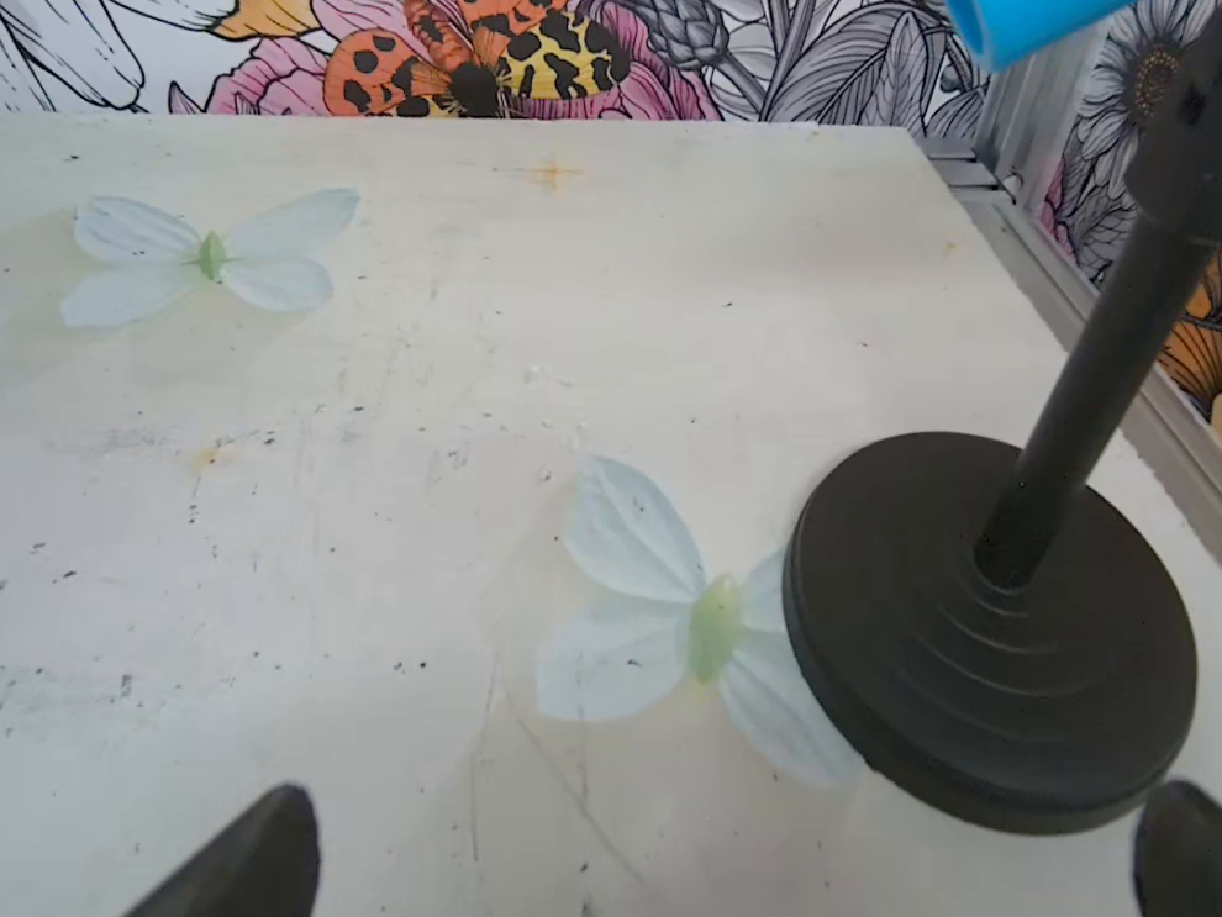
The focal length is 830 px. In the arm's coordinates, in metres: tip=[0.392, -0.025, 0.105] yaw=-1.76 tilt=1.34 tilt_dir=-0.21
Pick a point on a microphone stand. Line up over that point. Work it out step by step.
Microphone stand: at (978, 664)
Going straight down, the gripper lands: below the image
Offset right in the image ≈ 0.075 m
Offset up in the image ≈ 0.073 m
Image right, in the arm's axes = (cos(yaw), sin(yaw)) = (cos(-1.76), sin(-1.76)) = (-0.188, -0.982)
Image up, in the arm's axes = (-sin(yaw), cos(yaw)) = (0.982, -0.188)
Move = offset right × image right + offset up × image up = 0.075 × (-0.188, -0.982) + 0.073 × (0.982, -0.188) = (0.058, -0.087) m
Goal = tip + move = (0.392, -0.025) + (0.058, -0.087) = (0.450, -0.112) m
Distance to move = √(0.058² + (-0.087)²) = 0.105 m
Lined up before the move (within 0.02 m)? 0.105 ≥ 0.02, so no
